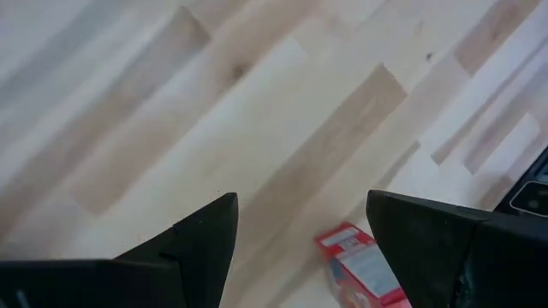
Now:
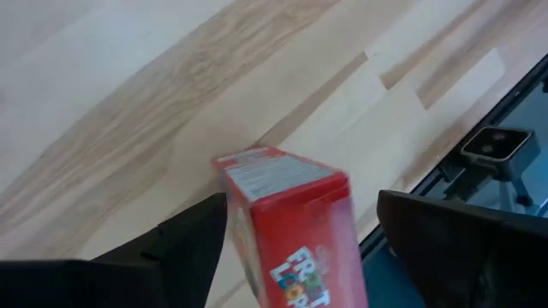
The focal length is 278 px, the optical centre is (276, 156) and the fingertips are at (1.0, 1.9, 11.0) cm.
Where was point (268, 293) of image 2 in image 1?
out of view
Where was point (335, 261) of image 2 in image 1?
out of view
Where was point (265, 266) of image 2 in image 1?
out of view
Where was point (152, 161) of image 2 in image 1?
[275, 246]
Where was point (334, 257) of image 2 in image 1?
out of view
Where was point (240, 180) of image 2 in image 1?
[358, 273]
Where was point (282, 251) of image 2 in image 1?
out of view
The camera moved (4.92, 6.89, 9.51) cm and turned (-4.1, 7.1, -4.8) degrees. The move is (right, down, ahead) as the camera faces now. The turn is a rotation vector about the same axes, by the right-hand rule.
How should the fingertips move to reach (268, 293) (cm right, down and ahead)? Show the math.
Same point in image 1: out of view, so can't triangulate
Depth by eye ≈ 11.9 cm
Right of the camera = (x - centre x) × depth / focal length = (268 - 276) × 11.9 / 278 = -0.3 cm
Down from the camera = (y - centre y) × depth / focal length = (293 - 156) × 11.9 / 278 = 5.9 cm
From the fingertips = (right, down, depth) - fingertips = (-0.3, 5.9, 11.9) - (1.0, 1.9, 11.0) = (-1.3, 4.0, 0.9) cm
If I closed now, would that point be between the fingertips? no
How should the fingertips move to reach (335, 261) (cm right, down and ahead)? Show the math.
Same point in image 1: out of view, so can't triangulate
Depth by eye ≈ 12.8 cm
Right of the camera = (x - centre x) × depth / focal length = (335 - 276) × 12.8 / 278 = 2.7 cm
Down from the camera = (y - centre y) × depth / focal length = (261 - 156) × 12.8 / 278 = 4.8 cm
From the fingertips = (right, down, depth) - fingertips = (2.7, 4.8, 12.8) - (1.0, 1.9, 11.0) = (1.7, 2.9, 1.8) cm
If I closed now, would that point be between the fingertips? no
